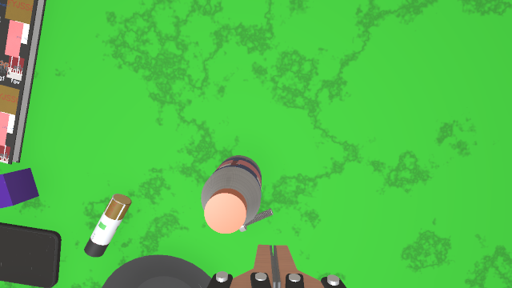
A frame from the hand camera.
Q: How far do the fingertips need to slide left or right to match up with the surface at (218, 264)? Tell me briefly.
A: Something like 0.053 meters left.
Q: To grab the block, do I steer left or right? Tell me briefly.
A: Left for the block.
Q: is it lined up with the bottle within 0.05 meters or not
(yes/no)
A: yes
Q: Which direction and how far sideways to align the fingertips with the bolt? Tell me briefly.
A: About 0.007 meters left.
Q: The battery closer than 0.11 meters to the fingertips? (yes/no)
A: no
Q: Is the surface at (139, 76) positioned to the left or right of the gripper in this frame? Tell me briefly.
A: Should be left.
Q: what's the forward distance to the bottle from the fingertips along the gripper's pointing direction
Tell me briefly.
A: That'd be 0.059 meters.
